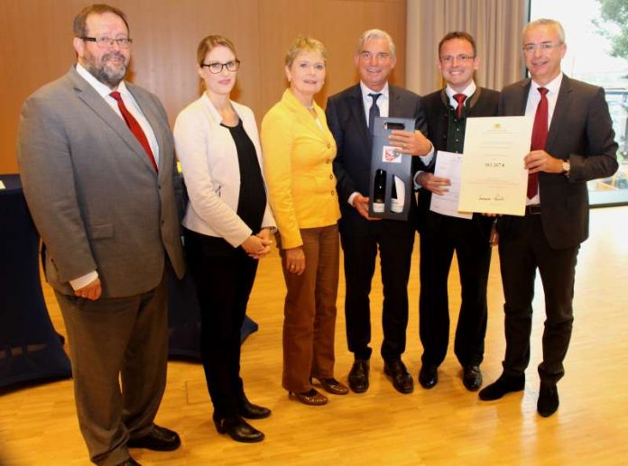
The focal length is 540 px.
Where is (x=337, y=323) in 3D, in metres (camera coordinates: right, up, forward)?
(0.16, -0.63, 3.82)

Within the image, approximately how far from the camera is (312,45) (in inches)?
93.4

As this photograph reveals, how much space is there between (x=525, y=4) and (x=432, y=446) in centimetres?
613

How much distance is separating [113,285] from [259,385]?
129 cm

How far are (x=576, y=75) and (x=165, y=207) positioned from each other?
7140mm

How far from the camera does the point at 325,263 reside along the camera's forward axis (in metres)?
2.66

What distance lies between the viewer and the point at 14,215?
9.27ft

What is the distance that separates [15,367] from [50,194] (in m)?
1.64

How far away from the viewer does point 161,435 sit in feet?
8.00

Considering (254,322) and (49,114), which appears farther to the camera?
(254,322)

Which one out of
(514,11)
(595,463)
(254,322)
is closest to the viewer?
(595,463)

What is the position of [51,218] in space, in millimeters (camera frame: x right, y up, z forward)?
(-873, 48, 1815)

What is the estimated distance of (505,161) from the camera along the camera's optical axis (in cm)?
243

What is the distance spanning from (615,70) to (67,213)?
783 centimetres

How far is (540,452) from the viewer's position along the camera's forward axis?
2.37 metres

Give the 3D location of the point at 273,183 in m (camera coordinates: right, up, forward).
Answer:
(-0.17, 0.21, 2.34)

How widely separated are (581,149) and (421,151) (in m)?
0.69

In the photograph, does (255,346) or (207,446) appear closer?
(207,446)

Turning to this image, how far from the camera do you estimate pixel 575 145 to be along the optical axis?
93.8 inches

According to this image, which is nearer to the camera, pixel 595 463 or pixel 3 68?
pixel 595 463

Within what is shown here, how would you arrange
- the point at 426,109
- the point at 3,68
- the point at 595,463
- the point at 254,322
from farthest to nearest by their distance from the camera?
1. the point at 3,68
2. the point at 254,322
3. the point at 426,109
4. the point at 595,463

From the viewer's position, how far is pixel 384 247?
2760mm

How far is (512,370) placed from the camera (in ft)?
9.16
